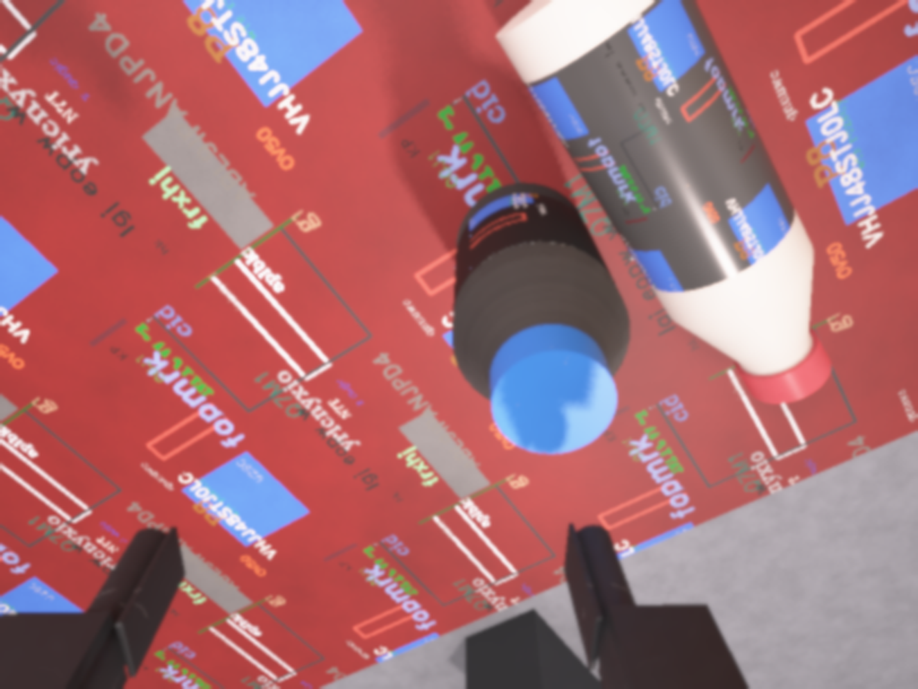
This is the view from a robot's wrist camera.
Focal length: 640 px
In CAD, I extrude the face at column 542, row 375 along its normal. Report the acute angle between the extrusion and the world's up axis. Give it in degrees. 0
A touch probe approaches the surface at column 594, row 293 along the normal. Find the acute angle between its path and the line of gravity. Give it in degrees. 59
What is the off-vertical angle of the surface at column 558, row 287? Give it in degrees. 31
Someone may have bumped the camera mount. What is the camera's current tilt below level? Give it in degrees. 61
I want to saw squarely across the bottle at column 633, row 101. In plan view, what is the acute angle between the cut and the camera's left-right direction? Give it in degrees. 37
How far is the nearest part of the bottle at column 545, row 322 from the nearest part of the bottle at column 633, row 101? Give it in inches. 0.3
